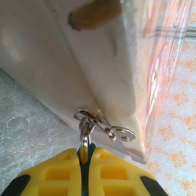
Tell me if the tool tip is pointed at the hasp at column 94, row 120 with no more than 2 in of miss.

yes

